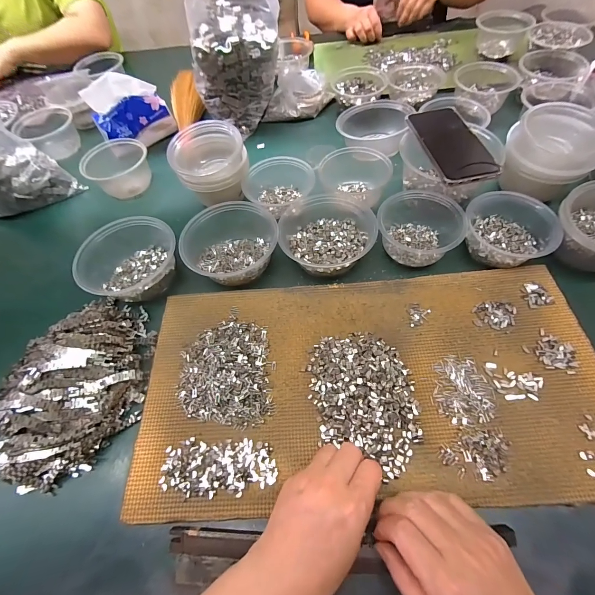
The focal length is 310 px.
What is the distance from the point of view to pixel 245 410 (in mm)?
345

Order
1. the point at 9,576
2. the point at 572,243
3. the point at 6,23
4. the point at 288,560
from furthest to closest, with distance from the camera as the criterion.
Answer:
the point at 6,23, the point at 572,243, the point at 9,576, the point at 288,560

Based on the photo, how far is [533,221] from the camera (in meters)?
0.428

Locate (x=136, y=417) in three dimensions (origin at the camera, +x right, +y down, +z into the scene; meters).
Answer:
(-0.190, 0.142, 0.363)

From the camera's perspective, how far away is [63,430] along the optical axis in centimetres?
32.9

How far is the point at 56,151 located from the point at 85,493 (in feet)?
2.162

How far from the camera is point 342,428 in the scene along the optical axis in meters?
0.326

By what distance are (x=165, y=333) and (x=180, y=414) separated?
0.371ft

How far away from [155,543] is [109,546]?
4.9 cm

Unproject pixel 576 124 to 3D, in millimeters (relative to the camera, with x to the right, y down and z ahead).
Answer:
(398, -246, 434)

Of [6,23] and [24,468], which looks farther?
[6,23]

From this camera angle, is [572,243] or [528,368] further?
[572,243]

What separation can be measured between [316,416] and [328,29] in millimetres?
1068

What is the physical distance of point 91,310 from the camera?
422 mm

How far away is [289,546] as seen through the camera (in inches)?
8.98

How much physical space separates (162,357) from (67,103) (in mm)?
659

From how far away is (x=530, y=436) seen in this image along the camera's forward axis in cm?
31.3

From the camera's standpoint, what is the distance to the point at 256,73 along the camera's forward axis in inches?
22.82

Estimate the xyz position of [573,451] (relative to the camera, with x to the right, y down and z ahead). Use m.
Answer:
(0.273, 0.153, 0.303)

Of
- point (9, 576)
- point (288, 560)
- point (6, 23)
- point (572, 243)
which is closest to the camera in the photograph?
point (288, 560)

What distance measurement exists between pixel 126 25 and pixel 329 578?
2.021 m

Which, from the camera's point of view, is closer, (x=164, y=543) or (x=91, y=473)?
(x=164, y=543)

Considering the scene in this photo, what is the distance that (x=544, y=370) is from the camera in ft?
1.133
